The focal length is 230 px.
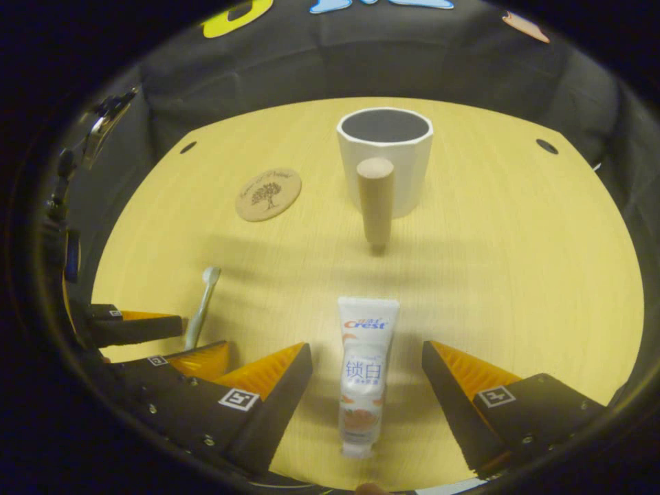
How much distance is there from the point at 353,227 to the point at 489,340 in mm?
175

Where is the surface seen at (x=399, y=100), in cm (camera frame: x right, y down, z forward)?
(12.2, -34.4, 33.9)

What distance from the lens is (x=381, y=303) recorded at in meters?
0.167

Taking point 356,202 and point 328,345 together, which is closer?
point 328,345

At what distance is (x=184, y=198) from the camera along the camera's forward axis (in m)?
0.312

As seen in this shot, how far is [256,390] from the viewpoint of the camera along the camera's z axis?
83 mm

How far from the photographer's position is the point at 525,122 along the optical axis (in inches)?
10.17

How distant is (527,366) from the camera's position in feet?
0.348

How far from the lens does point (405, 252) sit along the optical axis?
188 millimetres

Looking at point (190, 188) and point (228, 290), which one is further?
point (190, 188)

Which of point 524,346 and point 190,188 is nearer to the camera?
point 524,346

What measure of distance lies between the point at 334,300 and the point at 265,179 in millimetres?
197

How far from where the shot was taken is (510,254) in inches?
6.28

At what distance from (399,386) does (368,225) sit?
0.149m

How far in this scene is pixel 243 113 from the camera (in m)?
0.563

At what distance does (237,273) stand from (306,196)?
0.398 ft

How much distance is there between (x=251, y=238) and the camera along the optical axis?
0.764ft

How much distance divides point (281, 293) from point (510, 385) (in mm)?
189

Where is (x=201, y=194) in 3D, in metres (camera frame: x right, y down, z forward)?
(-0.211, -0.095, 0.301)

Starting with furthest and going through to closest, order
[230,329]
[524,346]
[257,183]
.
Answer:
[257,183], [230,329], [524,346]

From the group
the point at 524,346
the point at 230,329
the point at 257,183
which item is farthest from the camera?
the point at 257,183

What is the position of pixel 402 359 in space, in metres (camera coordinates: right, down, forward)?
(0.054, 0.101, 0.146)

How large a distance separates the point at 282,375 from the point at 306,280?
0.345 ft
